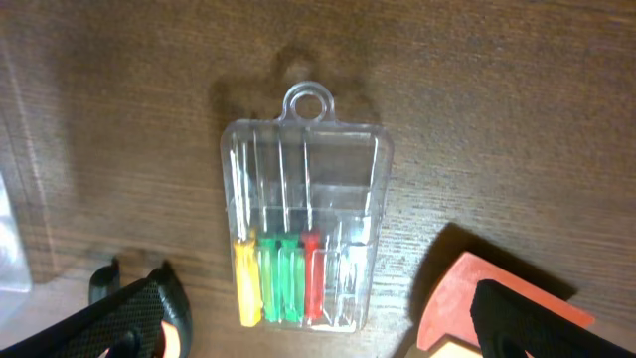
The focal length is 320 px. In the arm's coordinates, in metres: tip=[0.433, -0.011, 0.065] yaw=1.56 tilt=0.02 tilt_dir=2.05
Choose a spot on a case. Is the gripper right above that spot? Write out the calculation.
Case: at (308, 165)
Going straight down, the gripper lands at: (313, 188)
Offset right in the image ≈ -0.002 m
Offset up in the image ≈ 0.012 m
Image right, in the arm's axes = (cos(yaw), sin(yaw)) = (cos(1.56), sin(1.56)) = (0.011, 1.000)
Image up, in the arm's axes = (-sin(yaw), cos(yaw)) = (-1.000, 0.011)
Move = offset right × image right + offset up × image up = -0.002 × (0.011, 1.000) + 0.012 × (-1.000, 0.011) = (-0.012, -0.002) m
Goal = tip + move = (0.433, -0.011) + (-0.012, -0.002) = (0.421, -0.013) m
Distance to move = √((-0.012)² + (-0.002)²) = 0.012 m
Lined up (within 0.02 m)? 0.012 < 0.02, so yes
